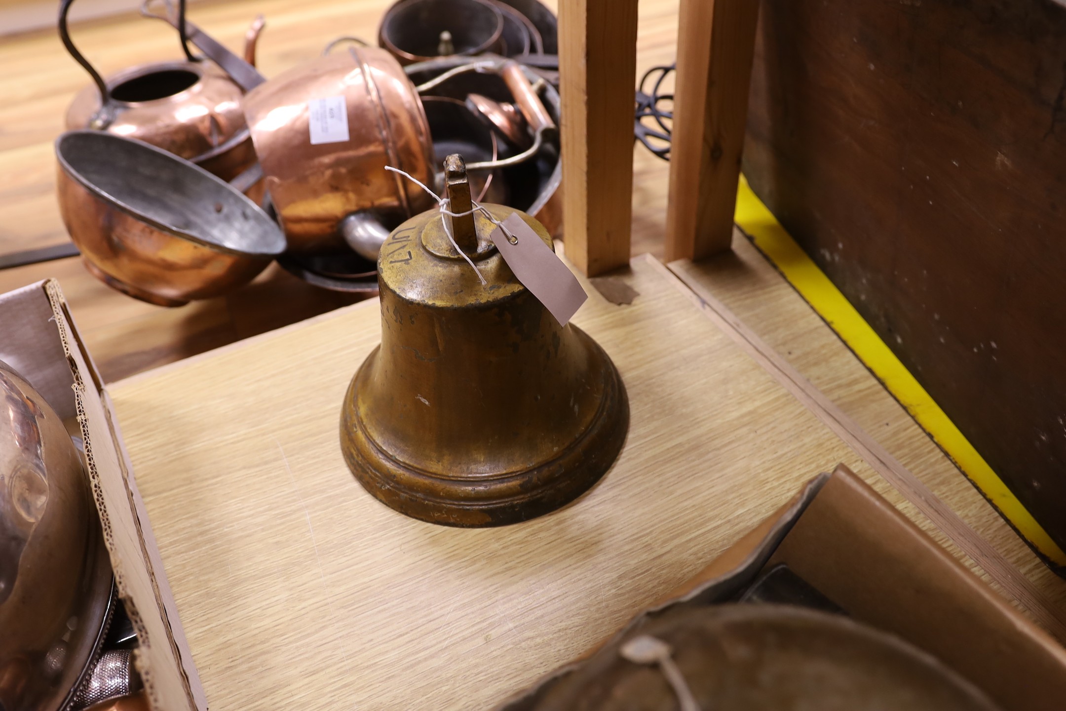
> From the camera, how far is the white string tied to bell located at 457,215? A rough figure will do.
Roughly 76 cm from the viewpoint.
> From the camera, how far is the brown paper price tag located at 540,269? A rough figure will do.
Roughly 78 cm from the viewpoint.
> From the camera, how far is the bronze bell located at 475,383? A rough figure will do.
Roughly 81 cm from the viewpoint.
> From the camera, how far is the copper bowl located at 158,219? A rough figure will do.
Roughly 110 cm from the viewpoint.
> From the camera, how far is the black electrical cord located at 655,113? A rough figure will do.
Roughly 137 cm from the viewpoint.
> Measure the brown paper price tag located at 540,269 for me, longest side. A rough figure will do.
It measures roughly 8 cm.
